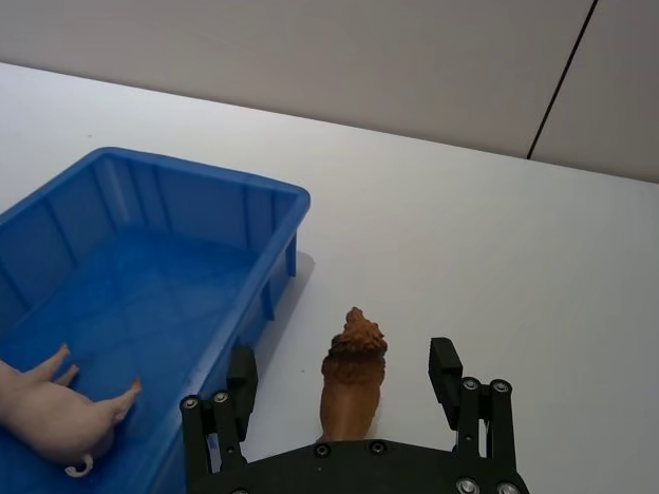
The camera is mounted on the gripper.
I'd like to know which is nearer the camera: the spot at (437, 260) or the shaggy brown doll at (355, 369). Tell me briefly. I'd say the shaggy brown doll at (355, 369).
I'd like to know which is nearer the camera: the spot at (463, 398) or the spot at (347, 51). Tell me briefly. I'd say the spot at (463, 398).
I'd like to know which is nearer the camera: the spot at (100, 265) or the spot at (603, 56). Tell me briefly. I'd say the spot at (100, 265).
